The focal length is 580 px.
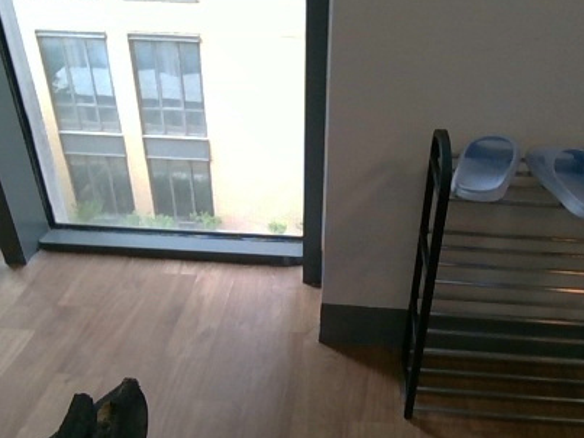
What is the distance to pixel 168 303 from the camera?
4.633 feet

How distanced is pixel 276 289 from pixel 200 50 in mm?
619

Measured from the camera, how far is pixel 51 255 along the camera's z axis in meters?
1.645

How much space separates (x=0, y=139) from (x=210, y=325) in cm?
74.8

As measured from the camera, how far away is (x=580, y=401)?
1.059 m

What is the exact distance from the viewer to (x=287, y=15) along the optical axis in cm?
140.5

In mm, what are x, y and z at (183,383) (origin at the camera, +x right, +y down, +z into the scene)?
(-220, 333, 1156)

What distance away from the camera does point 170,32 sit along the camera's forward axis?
1.477 metres

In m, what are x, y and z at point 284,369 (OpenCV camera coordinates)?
(-0.015, 0.313, 1.186)

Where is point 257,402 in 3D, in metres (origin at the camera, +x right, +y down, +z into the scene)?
(-0.068, 0.356, 1.100)

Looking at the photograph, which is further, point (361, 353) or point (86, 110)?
point (86, 110)

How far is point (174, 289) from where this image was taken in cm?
147.1

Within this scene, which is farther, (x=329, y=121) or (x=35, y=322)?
(x=35, y=322)

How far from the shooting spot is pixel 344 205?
1.094 m

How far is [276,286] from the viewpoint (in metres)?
1.466

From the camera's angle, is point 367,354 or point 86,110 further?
point 86,110

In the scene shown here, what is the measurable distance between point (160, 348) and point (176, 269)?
0.334 metres

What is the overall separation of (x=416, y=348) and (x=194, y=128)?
883 mm

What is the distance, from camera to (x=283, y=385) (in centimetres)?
114.5

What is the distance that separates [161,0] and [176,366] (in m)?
0.859

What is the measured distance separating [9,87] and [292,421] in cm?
113.0
